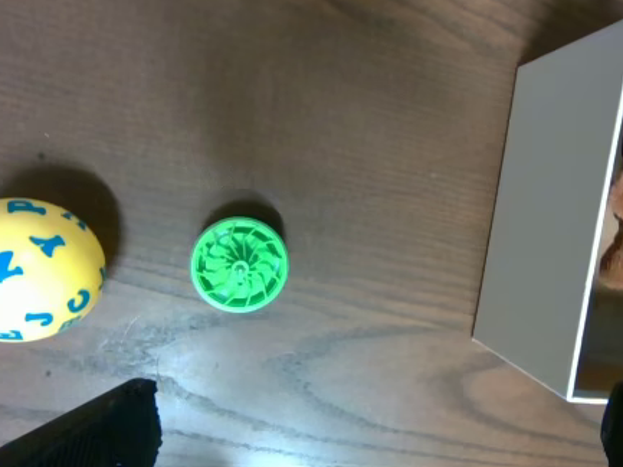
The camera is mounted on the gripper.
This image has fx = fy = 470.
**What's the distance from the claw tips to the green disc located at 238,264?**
Approx. 6.7 inches

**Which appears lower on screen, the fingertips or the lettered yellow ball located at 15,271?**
The fingertips

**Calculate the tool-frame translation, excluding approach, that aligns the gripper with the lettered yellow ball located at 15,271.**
Left 5.7 inches; down 0.9 inches

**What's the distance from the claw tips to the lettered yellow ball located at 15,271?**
Approx. 6.9 inches

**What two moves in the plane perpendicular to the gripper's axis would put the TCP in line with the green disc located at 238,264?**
Left 2.8 inches; down 1.9 inches

